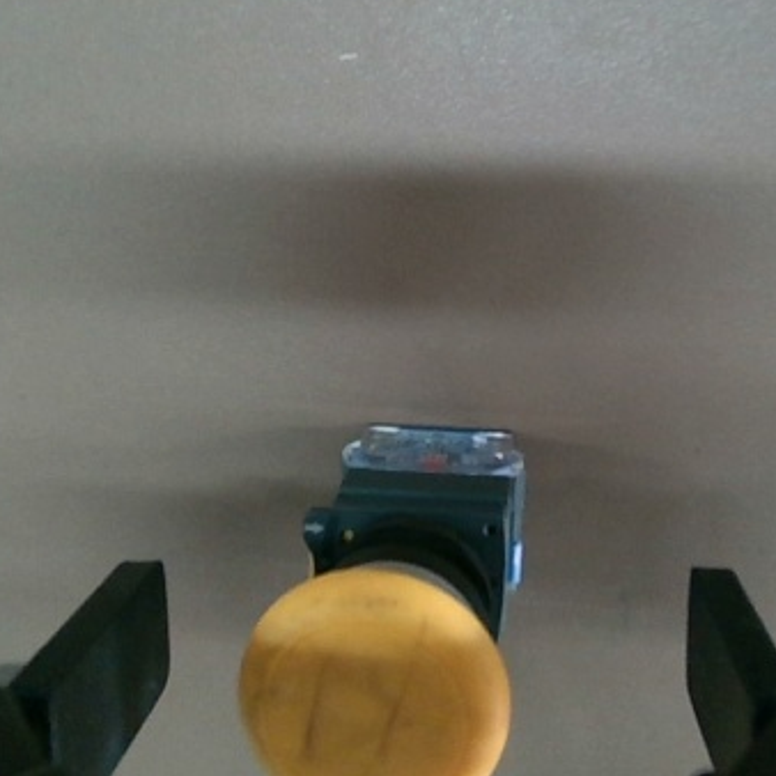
Euclidean distance to the yellow button at (x=375, y=683) from fingertips:
44 millimetres
